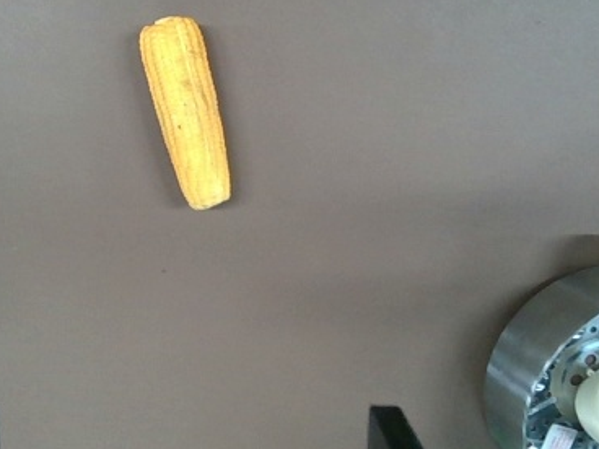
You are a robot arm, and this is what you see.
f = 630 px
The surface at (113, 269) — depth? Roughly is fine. 55 centimetres
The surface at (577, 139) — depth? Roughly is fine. 59 centimetres
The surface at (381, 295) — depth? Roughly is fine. 60 centimetres
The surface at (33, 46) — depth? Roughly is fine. 50 centimetres
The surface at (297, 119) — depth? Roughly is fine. 55 centimetres
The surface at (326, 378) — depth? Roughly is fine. 61 centimetres
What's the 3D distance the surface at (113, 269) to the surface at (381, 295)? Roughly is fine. 25 centimetres
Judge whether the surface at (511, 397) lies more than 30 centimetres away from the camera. Yes
